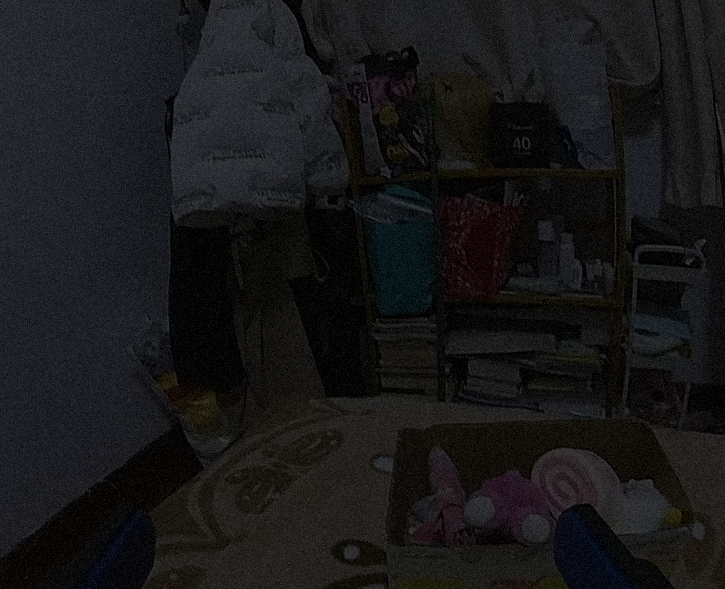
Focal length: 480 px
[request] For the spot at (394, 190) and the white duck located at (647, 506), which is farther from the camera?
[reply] the spot at (394, 190)
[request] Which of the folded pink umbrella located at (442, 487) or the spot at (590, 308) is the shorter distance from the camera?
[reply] the folded pink umbrella located at (442, 487)
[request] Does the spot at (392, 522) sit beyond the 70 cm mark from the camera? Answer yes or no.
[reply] no
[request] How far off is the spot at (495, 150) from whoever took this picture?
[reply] 114.0 cm
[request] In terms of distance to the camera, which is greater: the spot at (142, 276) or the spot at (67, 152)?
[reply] the spot at (142, 276)
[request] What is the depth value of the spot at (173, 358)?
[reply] 120.4 cm
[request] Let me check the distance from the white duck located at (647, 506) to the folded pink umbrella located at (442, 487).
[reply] 17.4 cm
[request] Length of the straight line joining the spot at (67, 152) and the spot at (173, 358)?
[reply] 63.8 cm
